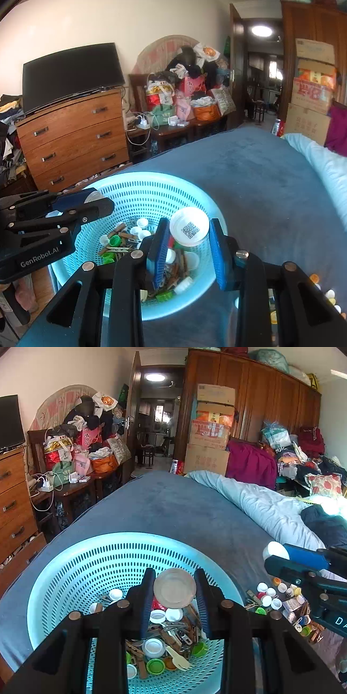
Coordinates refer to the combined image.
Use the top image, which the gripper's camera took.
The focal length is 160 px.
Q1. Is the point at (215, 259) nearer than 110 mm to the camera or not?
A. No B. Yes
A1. B

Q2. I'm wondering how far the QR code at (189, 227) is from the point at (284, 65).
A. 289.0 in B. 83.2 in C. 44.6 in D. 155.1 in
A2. B

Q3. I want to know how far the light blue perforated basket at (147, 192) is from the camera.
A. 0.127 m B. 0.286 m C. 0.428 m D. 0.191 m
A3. C

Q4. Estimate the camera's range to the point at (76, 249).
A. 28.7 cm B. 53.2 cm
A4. A

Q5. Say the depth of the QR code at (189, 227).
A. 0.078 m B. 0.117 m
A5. B

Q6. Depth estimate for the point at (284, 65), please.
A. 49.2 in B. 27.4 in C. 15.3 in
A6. A

